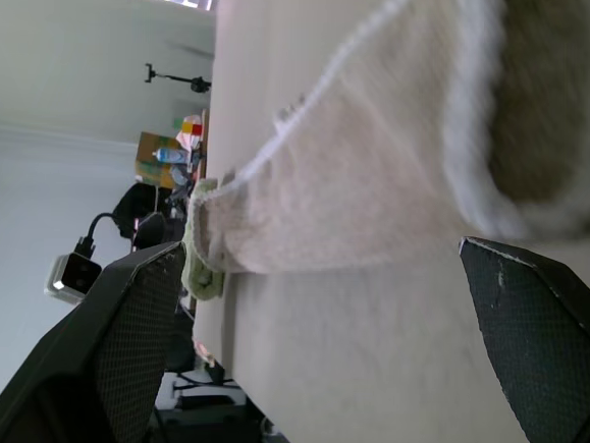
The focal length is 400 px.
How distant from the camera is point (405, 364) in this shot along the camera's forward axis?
146 mm

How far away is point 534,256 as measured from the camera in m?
0.08

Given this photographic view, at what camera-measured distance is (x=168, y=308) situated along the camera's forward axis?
8.8 cm

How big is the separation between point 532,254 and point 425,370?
70 millimetres

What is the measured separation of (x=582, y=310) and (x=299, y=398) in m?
0.20

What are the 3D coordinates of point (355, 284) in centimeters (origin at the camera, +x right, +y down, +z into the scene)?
(2.7, 2.8, 18.1)

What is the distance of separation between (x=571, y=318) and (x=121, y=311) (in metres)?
0.07

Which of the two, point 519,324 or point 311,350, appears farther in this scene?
point 311,350

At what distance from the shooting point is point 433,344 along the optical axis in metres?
0.13

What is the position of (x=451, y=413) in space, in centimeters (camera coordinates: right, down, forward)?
(4.8, 5.9, 12.3)

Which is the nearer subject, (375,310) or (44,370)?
(44,370)

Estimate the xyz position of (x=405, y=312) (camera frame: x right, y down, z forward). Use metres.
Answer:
(0.040, 0.033, 0.147)

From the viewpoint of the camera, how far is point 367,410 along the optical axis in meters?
0.17

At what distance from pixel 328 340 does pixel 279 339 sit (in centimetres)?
7.4

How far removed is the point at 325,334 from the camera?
0.683 feet

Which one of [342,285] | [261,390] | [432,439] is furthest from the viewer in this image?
[261,390]

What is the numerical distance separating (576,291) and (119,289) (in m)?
0.08

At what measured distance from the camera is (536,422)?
72mm

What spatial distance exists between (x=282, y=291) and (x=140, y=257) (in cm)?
18.9

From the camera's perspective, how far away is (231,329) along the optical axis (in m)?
0.39

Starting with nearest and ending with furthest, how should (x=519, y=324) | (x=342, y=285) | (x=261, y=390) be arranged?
(x=519, y=324), (x=342, y=285), (x=261, y=390)

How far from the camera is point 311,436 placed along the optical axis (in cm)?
22.3

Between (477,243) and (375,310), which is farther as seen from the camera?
(375,310)
